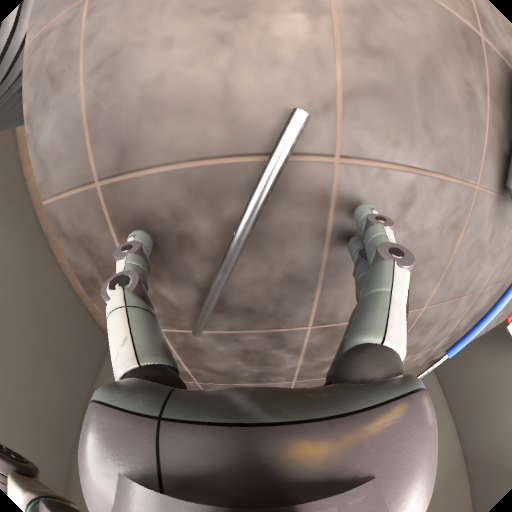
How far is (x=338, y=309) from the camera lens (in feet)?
0.610

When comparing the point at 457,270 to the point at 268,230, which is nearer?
the point at 268,230

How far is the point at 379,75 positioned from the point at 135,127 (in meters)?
0.150

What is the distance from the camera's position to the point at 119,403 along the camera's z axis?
0.028m

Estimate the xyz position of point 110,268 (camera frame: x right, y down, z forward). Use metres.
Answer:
(-0.128, 0.011, 0.153)

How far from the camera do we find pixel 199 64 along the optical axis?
0.248 feet

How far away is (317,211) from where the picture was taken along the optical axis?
0.423 feet

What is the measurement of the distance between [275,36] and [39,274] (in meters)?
1.742

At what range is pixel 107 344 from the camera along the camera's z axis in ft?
5.138

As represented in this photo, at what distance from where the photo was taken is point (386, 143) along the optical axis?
100mm

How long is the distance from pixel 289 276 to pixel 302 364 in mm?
165

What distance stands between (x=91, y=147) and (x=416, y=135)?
0.218m

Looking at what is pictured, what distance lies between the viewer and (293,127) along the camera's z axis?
9.1 cm

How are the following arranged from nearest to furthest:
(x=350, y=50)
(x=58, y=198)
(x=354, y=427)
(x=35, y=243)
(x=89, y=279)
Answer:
1. (x=354, y=427)
2. (x=350, y=50)
3. (x=58, y=198)
4. (x=89, y=279)
5. (x=35, y=243)

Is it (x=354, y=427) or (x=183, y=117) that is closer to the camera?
(x=354, y=427)

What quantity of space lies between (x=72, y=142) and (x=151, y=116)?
0.068 metres

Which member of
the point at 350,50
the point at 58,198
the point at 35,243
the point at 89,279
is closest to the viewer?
the point at 350,50

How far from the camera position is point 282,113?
0.094m

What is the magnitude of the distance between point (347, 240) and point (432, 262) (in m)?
0.113

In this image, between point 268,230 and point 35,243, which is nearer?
point 268,230

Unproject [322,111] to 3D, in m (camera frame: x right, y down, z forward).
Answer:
(0.037, -0.081, 0.093)

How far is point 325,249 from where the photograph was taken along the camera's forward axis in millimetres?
146

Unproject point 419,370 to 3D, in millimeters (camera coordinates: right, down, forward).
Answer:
(1425, 998, 1225)
